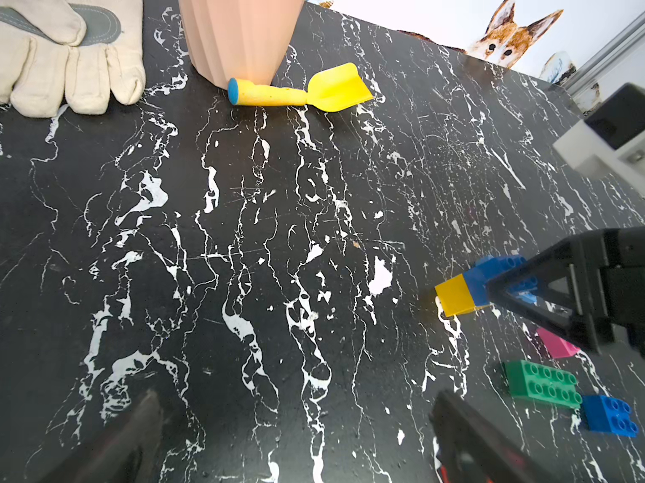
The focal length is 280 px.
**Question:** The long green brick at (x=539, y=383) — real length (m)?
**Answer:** 0.069 metres.

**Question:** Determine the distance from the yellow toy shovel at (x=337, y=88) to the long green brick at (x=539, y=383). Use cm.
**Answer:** 39.3 centimetres.

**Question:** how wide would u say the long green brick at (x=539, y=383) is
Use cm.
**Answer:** 3.3 centimetres.

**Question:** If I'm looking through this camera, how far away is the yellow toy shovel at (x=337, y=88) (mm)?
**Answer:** 390 millimetres.

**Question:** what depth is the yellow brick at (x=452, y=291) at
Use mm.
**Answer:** 286 millimetres.

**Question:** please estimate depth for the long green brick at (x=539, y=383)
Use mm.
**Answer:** 274 millimetres.

